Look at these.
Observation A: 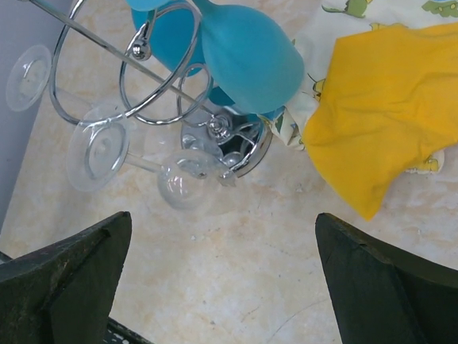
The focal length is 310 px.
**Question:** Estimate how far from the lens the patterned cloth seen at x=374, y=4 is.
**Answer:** The distance between the lens and the patterned cloth seen at x=374, y=4 is 35.3 cm.

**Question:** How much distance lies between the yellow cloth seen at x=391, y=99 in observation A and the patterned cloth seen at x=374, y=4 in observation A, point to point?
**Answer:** From the yellow cloth seen at x=391, y=99 in observation A to the patterned cloth seen at x=374, y=4 in observation A it is 11.6 cm.

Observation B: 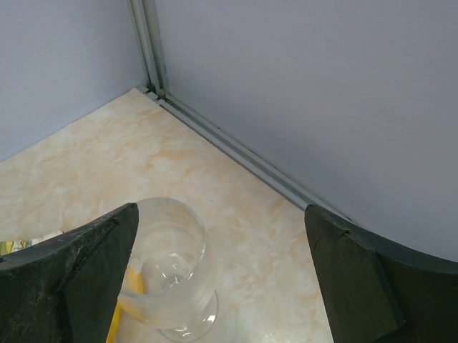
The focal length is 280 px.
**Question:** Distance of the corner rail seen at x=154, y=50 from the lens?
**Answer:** The distance between the lens and the corner rail seen at x=154, y=50 is 48.6 cm.

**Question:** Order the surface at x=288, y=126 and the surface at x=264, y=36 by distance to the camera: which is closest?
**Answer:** Comparing the surface at x=288, y=126 with the surface at x=264, y=36, the nearer to the camera is the surface at x=264, y=36.

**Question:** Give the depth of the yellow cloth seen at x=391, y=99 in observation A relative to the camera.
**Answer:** The range from the camera to the yellow cloth seen at x=391, y=99 in observation A is 33.3 cm.

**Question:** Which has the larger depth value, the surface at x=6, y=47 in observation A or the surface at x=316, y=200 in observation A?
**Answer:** Of the surface at x=6, y=47 in observation A and the surface at x=316, y=200 in observation A, the one farther from the camera is the surface at x=6, y=47 in observation A.

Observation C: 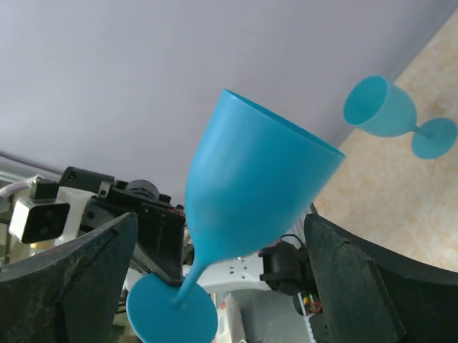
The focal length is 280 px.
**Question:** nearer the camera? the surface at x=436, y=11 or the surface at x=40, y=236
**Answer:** Out of the surface at x=436, y=11 and the surface at x=40, y=236, closest to the camera is the surface at x=40, y=236.

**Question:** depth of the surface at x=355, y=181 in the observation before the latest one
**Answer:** The surface at x=355, y=181 in the observation before the latest one is at a depth of 35.7 cm.

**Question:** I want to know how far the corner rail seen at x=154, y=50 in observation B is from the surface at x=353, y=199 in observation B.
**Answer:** Between the corner rail seen at x=154, y=50 in observation B and the surface at x=353, y=199 in observation B, the distance is 40.4 cm.

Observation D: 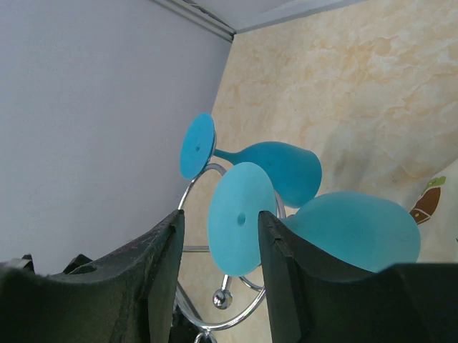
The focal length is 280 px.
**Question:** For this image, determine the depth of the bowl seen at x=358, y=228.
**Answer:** Along the camera's viewing axis, the bowl seen at x=358, y=228 is 21.0 cm out.

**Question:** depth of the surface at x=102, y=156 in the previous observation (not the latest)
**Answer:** The scene depth at the surface at x=102, y=156 in the previous observation (not the latest) is 72.9 cm.

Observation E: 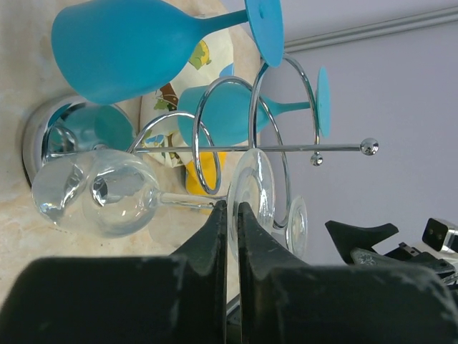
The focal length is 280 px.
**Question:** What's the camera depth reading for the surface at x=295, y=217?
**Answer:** Measured from the camera, the surface at x=295, y=217 is 27.2 cm away.

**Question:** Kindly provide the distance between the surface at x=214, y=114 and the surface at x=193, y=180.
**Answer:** Measured in 3D, the distance from the surface at x=214, y=114 to the surface at x=193, y=180 is 18.0 cm.

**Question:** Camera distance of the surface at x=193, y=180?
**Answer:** Seen from the camera, the surface at x=193, y=180 lies at a depth of 47.3 cm.

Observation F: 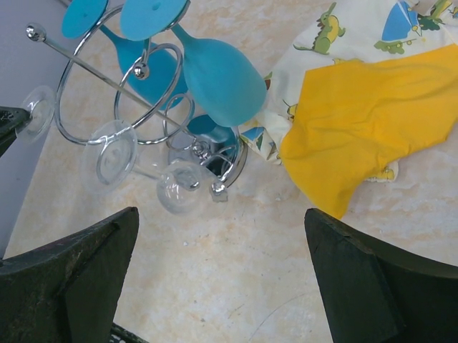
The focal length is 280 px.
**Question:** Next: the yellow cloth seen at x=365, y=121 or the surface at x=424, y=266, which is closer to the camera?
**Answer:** Weighing the yellow cloth seen at x=365, y=121 against the surface at x=424, y=266 for camera distance, the nearer is the surface at x=424, y=266.

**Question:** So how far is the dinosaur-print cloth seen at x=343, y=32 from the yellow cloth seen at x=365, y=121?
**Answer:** As the crow flies, the dinosaur-print cloth seen at x=343, y=32 to the yellow cloth seen at x=365, y=121 is 13.2 cm.

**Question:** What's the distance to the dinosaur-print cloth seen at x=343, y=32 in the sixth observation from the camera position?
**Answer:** The estimated depth of the dinosaur-print cloth seen at x=343, y=32 in the sixth observation from the camera is 38.2 cm.

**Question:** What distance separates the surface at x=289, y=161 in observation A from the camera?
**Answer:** As far as I can tell, the surface at x=289, y=161 in observation A is 41.0 cm from the camera.

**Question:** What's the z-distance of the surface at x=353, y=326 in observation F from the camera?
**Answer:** The distance between the lens and the surface at x=353, y=326 in observation F is 9.5 cm.

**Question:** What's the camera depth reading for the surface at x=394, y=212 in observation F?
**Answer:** The surface at x=394, y=212 in observation F has a depth from the camera of 34.2 cm.

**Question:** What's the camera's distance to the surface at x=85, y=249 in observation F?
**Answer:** The surface at x=85, y=249 in observation F lies at roughly 9.2 cm from the camera.

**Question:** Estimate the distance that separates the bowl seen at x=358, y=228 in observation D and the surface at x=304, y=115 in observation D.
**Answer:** The real-world distance between the bowl seen at x=358, y=228 in observation D and the surface at x=304, y=115 in observation D is approximately 33.3 cm.

